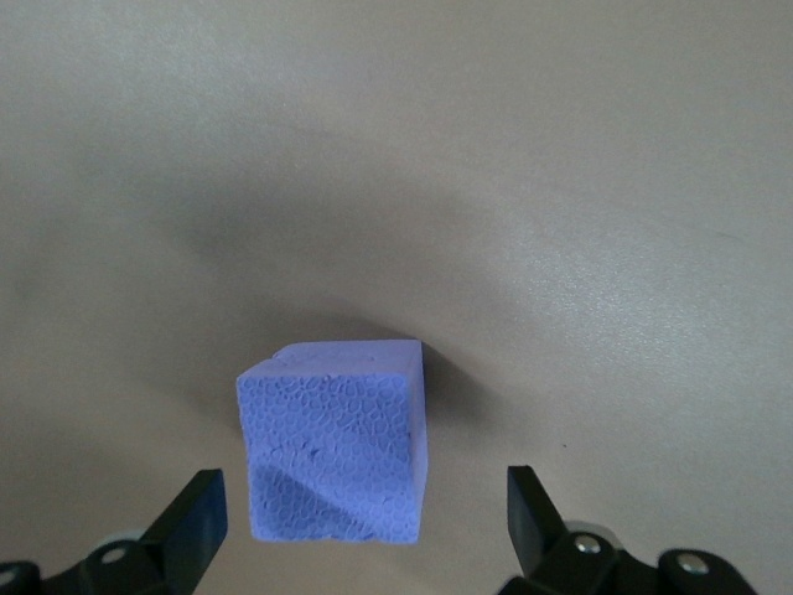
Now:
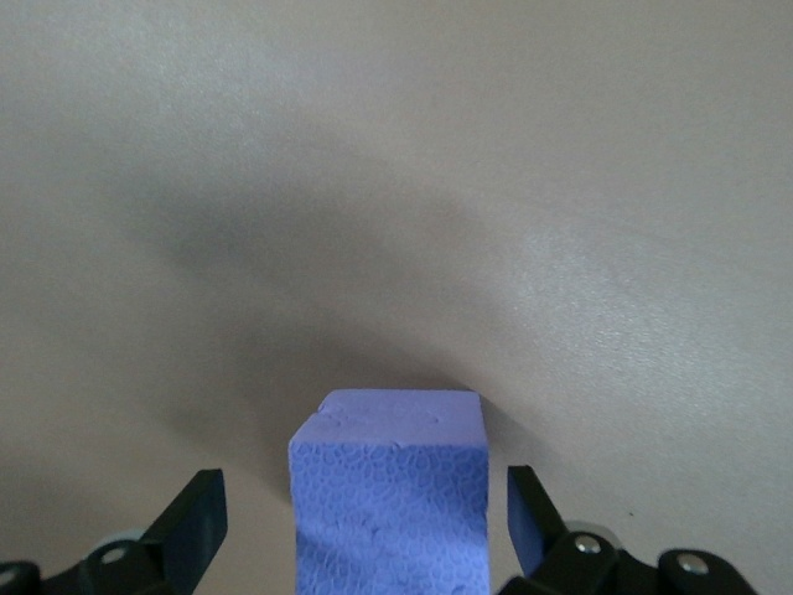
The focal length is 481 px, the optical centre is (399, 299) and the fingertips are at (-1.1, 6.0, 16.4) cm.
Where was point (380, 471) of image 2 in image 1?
[315, 399]
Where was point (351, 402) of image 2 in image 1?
[303, 350]
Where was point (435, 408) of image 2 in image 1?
[376, 351]
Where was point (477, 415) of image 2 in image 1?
[413, 356]
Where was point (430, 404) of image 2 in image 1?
[373, 349]
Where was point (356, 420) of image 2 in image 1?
[301, 362]
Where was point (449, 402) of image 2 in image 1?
[391, 347]
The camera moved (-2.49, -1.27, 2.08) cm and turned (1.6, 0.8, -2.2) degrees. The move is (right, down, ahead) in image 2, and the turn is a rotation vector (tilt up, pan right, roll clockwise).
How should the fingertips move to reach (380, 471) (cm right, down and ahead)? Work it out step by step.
Match in image 1: (315, 399)
Lens distortion: small
With the camera's turn undone = (315, 399) rotated by (-1.6, -0.8, 2.2) degrees = (303, 410)
Disparity in x = 303 - 380 = -77 px
Pixels from centre = 303 - 399 = -96 px
Depth = (focal length * move right - pixels from centre * move ahead) / disparity = (481 * (-2.49) - (-96) * 2.08) / (-77) = (-1197.69 - (-199.68)) / (-77) = -998.01 / (-77) = 13.0 cm
Right of the camera = (x - centre x) * depth / focal length = (380 - 399) * 13.0 / 481 = -0.5 cm
Down from the camera = (y - centre y) * depth / focal length = (471 - 299) * 13.0 / 481 = 4.6 cm
Offset = (right, down, depth) - fingertips = (-0.5, 4.6, 13.0) - (-1.1, 6.0, 16.4) = (0.6, -1.4, -3.4) cm
Between the fingers? maybe
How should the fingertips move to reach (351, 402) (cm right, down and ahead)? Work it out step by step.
Match in image 1: (303, 350)
Lens distortion: small
With the camera's turn undone = (303, 350) rotated by (-1.6, -0.8, 2.2) degrees = (294, 360)
Disparity in x = 294 - 351 = -57 px
Pixels from centre = 294 - 399 = -105 px
Depth = (focal length * move right - pixels from centre * move ahead) / disparity = (481 * (-2.49) - (-105) * 2.08) / (-57) = (-1197.69 - (-218.4)) / (-57) = -979.29 / (-57) = 17.2 cm
Right of the camera = (x - centre x) * depth / focal length = (351 - 399) * 17.2 / 481 = -1.7 cm
Down from the camera = (y - centre y) * depth / focal length = (402 - 299) * 17.2 / 481 = 3.7 cm
Offset = (right, down, depth) - fingertips = (-1.7, 3.7, 17.2) - (-1.1, 6.0, 16.4) = (-0.6, -2.3, 0.8) cm
Between the fingers? no
